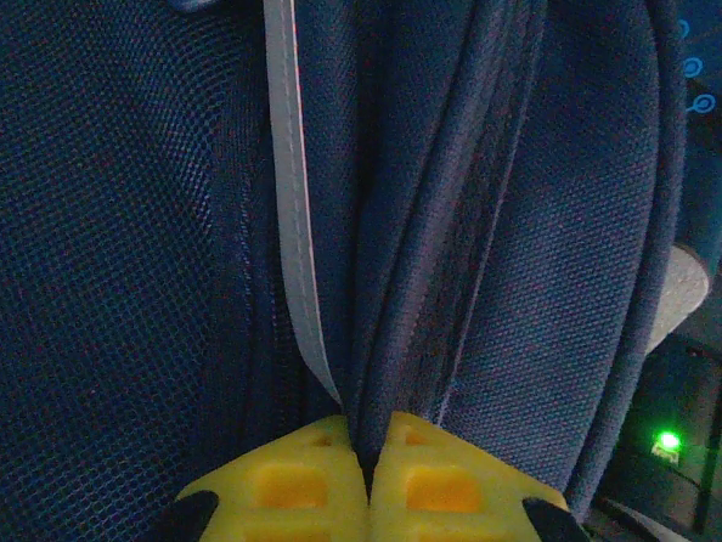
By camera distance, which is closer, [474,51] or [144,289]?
[474,51]

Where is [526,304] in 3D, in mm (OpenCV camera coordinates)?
(33, 7, 95)

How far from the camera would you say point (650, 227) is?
93 millimetres

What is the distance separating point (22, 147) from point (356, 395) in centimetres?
9.7

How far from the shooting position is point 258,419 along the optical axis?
0.099m

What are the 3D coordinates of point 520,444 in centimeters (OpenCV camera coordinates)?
(3.2, 3.4, 9.4)

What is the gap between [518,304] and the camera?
95mm

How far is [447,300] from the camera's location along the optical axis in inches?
3.59

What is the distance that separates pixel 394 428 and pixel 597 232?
5.6cm

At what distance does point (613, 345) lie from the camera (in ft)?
0.306

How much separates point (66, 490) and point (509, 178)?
10.9 cm

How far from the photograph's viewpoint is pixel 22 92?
112 millimetres

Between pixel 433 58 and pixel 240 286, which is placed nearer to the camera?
pixel 433 58

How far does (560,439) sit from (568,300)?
28mm

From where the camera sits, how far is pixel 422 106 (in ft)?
0.266

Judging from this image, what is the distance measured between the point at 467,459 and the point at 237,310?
0.057m

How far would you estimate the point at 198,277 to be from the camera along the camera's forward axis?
4.19 inches

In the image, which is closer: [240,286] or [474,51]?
[474,51]

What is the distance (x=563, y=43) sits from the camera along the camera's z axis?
102 millimetres

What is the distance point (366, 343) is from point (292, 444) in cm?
2.0

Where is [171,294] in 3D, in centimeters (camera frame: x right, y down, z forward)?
(-4.2, 0.5, 10.6)
